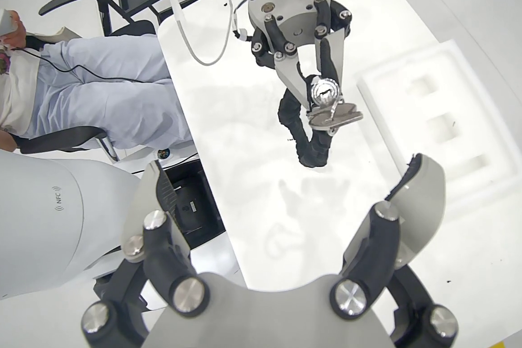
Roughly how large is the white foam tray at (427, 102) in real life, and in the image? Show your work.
Actual span: about 31.1 cm
Edges: (406, 55), (480, 202)
Span in the image = sqrt((480 - 406)^2 + (202 - 55)^2) = 165 px
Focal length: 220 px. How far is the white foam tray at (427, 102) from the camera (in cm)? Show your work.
Depth = focal length * actual span / span in the image = 220 * 31.1 / 165 = 41.5 cm
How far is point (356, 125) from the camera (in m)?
0.458
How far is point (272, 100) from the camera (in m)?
0.498
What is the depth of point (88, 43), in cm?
65.7
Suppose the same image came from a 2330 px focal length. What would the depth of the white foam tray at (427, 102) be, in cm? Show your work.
Depth = focal length * actual span / span in the image = 2330 * 31.1 / 165 = 439.2 cm
